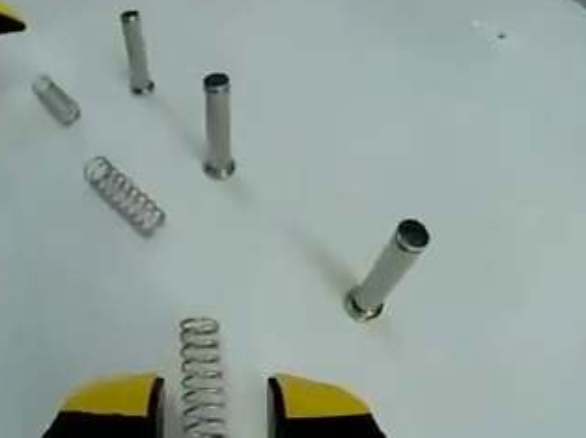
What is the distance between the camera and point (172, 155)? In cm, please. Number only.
20.7
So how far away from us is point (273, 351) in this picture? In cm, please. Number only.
15.2
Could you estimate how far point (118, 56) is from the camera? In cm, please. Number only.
26.5
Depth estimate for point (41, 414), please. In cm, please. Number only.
11.9
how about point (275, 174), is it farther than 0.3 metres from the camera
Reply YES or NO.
NO.
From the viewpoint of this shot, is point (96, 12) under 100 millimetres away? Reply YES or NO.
NO.
